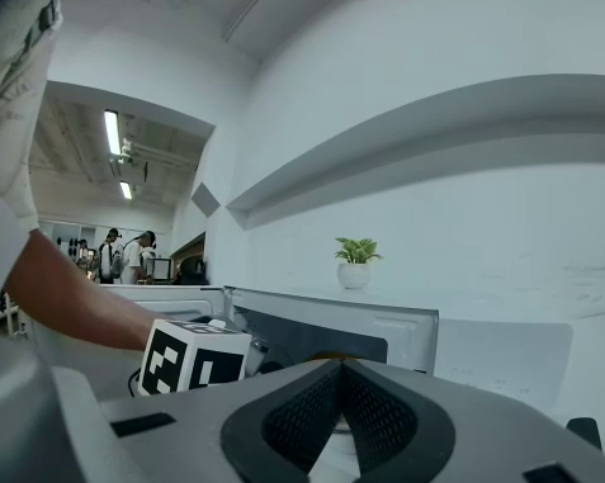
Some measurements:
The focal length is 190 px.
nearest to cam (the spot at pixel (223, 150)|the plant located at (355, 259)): The plant located at (355, 259).
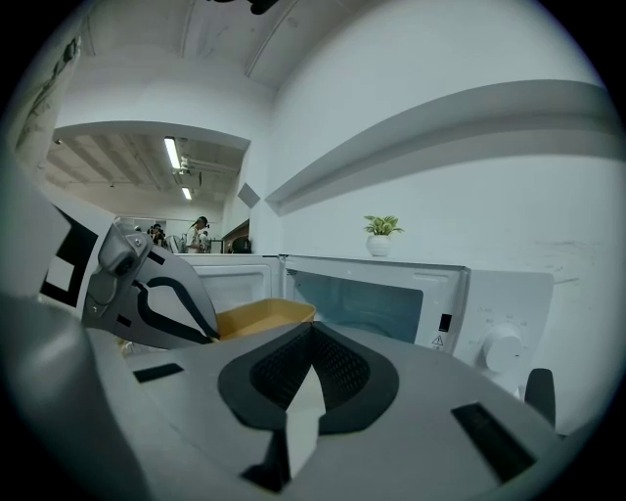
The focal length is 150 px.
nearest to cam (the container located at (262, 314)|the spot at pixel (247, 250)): The container located at (262, 314).
